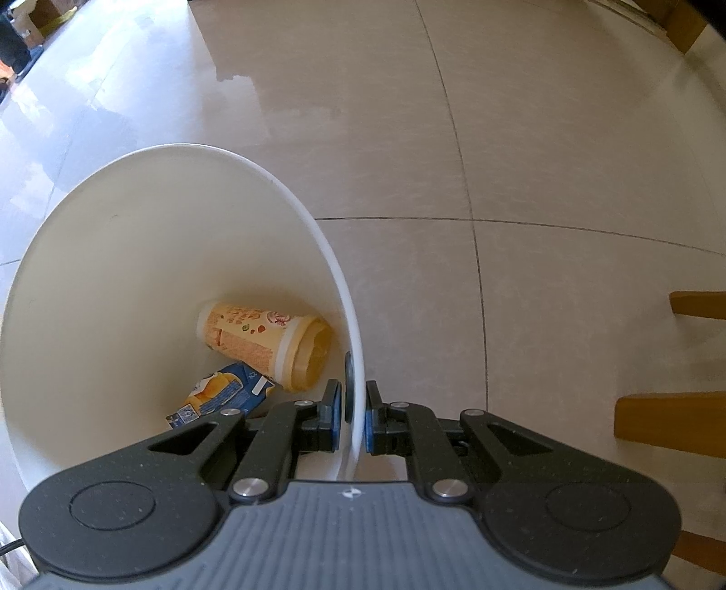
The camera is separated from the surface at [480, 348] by 38 centimetres.
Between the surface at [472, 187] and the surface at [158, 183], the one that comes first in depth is the surface at [158, 183].
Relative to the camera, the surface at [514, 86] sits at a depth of 46 centimetres.
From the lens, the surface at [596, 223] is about 41 centimetres away.
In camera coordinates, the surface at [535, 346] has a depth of 38 centimetres.
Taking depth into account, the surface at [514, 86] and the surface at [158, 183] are 61 centimetres apart.
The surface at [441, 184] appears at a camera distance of 42 centimetres.
